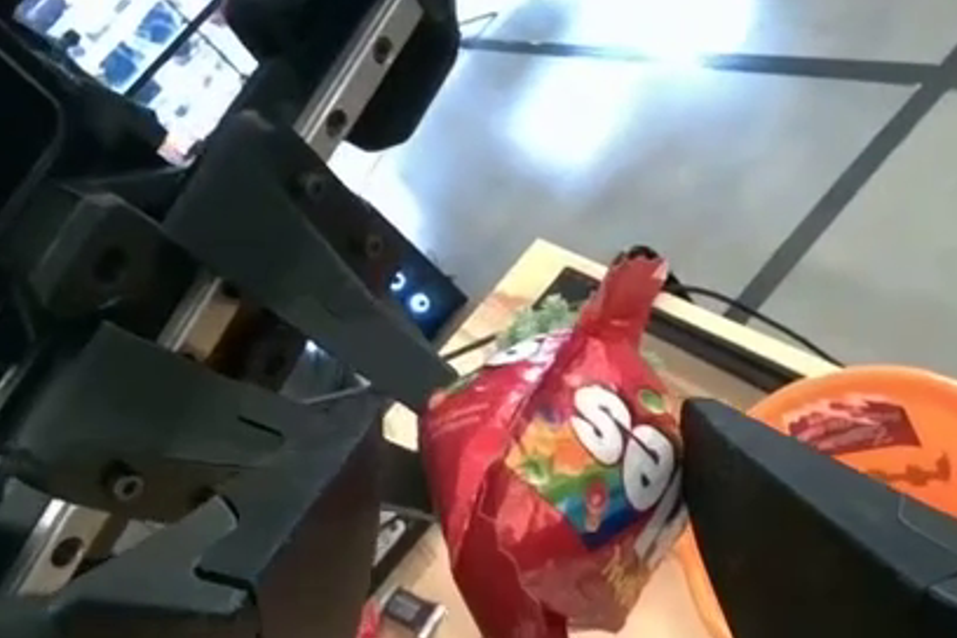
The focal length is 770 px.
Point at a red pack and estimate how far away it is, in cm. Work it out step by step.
Location: (547, 432)
Edges: (536, 336), (615, 630)
Span in the image = sqrt((615 - 536)**2 + (630 - 336)**2) = 304 px
Actual span ~ 4.4 cm
Distance = focal length * actual span / span in the image = 770 * 4.4 / 304 = 11.1 cm
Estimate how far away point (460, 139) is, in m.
3.445
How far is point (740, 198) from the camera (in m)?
2.024
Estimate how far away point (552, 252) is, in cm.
87.7
